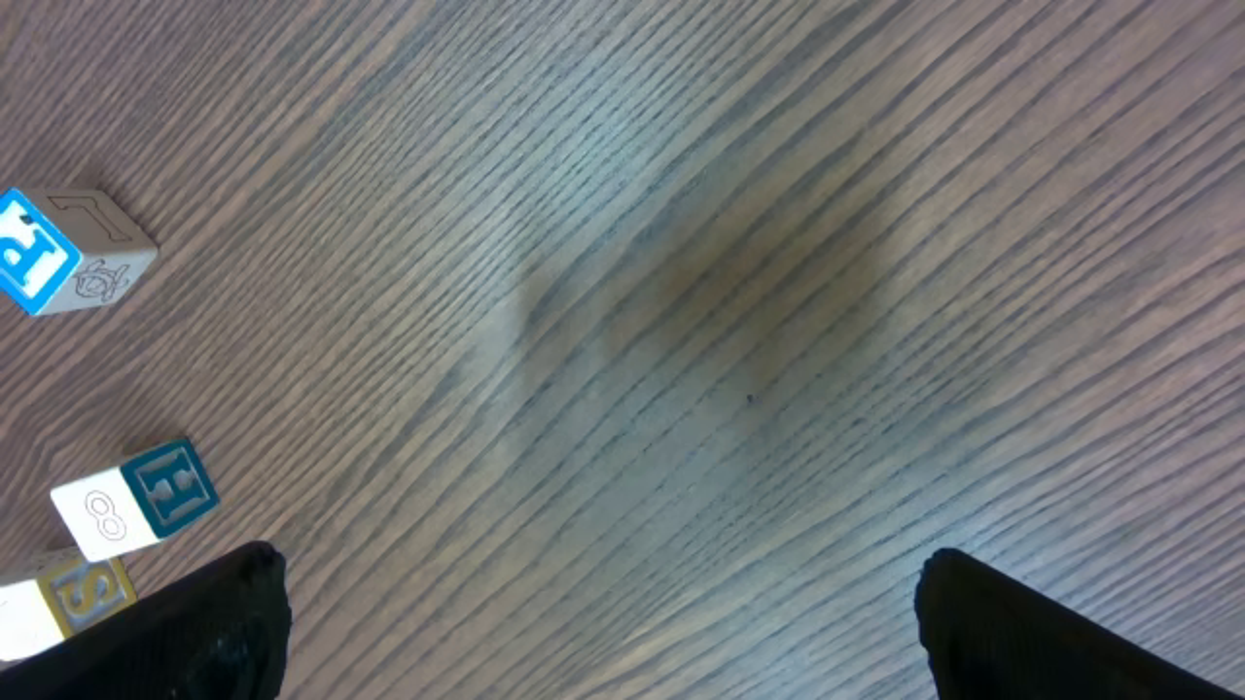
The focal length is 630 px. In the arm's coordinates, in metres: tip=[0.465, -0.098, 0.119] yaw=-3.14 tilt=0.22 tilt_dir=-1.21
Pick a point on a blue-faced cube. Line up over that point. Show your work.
Blue-faced cube: pixel (74, 249)
Going straight down, the gripper lands at: (647, 369)
Error right in the picture ~ -0.186 m
Error up in the picture ~ 0.040 m
Picture right, in the arm's axes = (cos(yaw), sin(yaw)) = (cos(-3.14), sin(-3.14)) = (-1.000, -0.002)
Picture up, in the arm's axes = (-sin(yaw), cos(yaw)) = (0.002, -1.000)
Move = error right * picture right + error up * picture up = -0.186 * (-1.000, -0.002) + 0.040 * (0.002, -1.000) = (0.186, -0.040) m
Target = tip + move = (0.465, -0.098) + (0.186, -0.040) = (0.651, -0.138) m
Distance to move = sqrt(0.186**2 + (-0.040)**2) = 0.190 m
Already lined up (within 0.02 m)? 0.190 >= 0.02, so no
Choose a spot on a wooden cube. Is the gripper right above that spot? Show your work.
Wooden cube: pixel (63, 592)
Going straight down, the gripper lands at: (647, 369)
Error right in the picture ~ -0.221 m
Error up in the picture ~ -0.090 m
Picture right, in the arm's axes = (cos(yaw), sin(yaw)) = (cos(-3.14), sin(-3.14)) = (-1.000, -0.002)
Picture up, in the arm's axes = (-sin(yaw), cos(yaw)) = (0.002, -1.000)
Move = error right * picture right + error up * picture up = -0.221 * (-1.000, -0.002) + (-0.090) * (0.002, -1.000) = (0.221, 0.090) m
Target = tip + move = (0.465, -0.098) + (0.221, 0.090) = (0.686, -0.008) m
Distance to move = sqrt(0.221**2 + 0.090**2) = 0.239 m
Lined up (within 0.02 m)? 0.239 >= 0.02, so no
